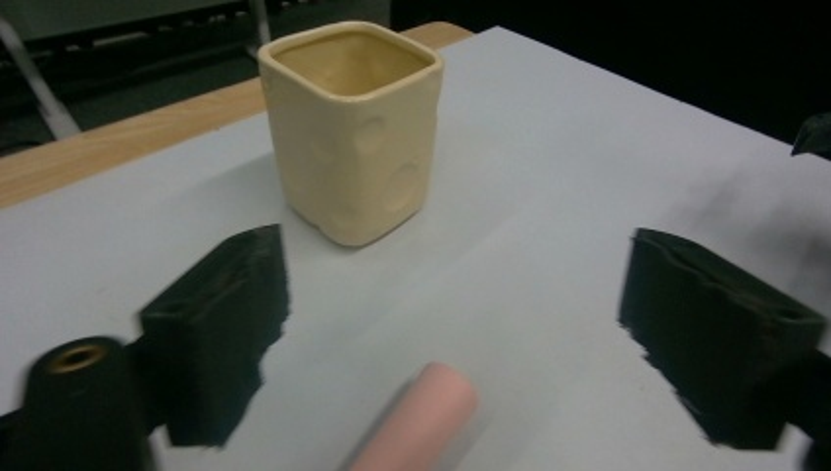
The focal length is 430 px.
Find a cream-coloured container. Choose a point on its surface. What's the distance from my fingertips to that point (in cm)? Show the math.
Where the fingertips would meet: pixel (451, 264), depth ≈ 11.4 cm
Cream-coloured container: pixel (349, 75), depth ≈ 27.8 cm
Ahead = object depth − fingertip depth = 27.8 − 11.4 = 16.4 cm
Right of the fingertips ≈ -5.3 cm
Down from the fingertips ≈ -11.3 cm
Total distance = √(ahead² + right² + down²) = √(16.4² + (-5.3)² + (-11.3)²) = 20.6 cm
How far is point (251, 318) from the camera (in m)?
0.078
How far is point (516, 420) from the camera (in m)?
0.212
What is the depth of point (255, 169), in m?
0.329
